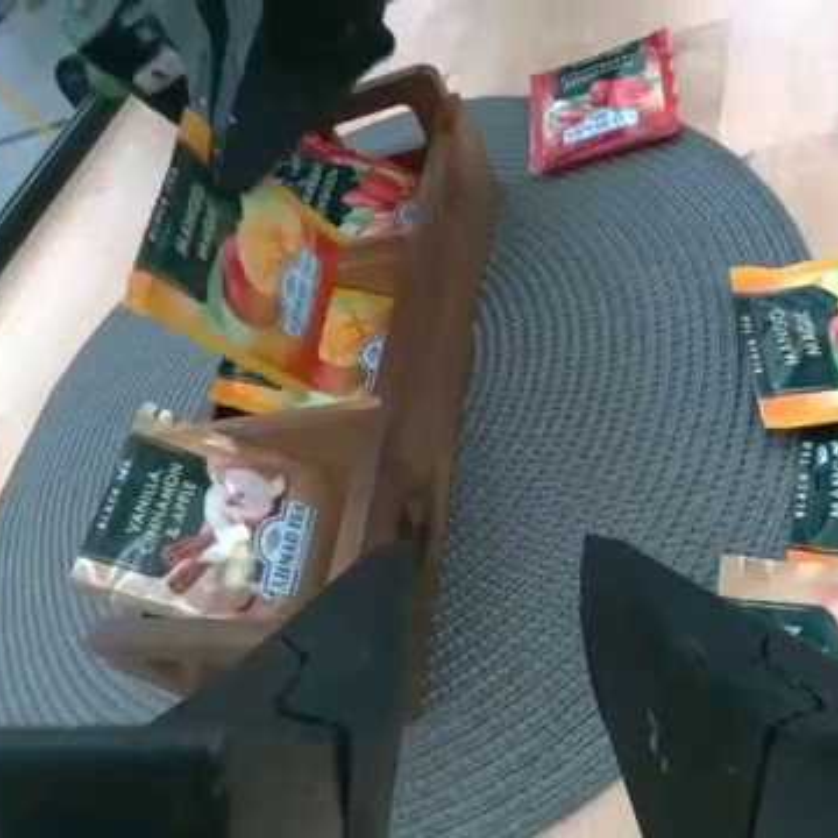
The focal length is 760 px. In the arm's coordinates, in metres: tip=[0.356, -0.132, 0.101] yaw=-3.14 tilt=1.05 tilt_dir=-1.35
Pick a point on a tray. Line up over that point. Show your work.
Tray: at (364, 443)
Going straight down, the gripper lands at: (617, 753)
Gap right in the picture ≈ -0.057 m
Gap up in the picture ≈ 0.085 m
Picture right, in the arm's axes = (cos(yaw), sin(yaw)) = (cos(-3.14), sin(-3.14)) = (-1.000, -0.002)
Picture up, in the arm's axes = (-sin(yaw), cos(yaw)) = (0.002, -1.000)
Move = gap right × picture right + gap up × picture up = -0.057 × (-1.000, -0.002) + 0.085 × (0.002, -1.000) = (0.057, -0.085) m
Goal = tip + move = (0.356, -0.132) + (0.057, -0.085) = (0.413, -0.217) m
Length of the move = √(0.057² + (-0.085)²) = 0.102 m
Lined up to begin with (within 0.02 m)? 0.102 ≥ 0.02, so no
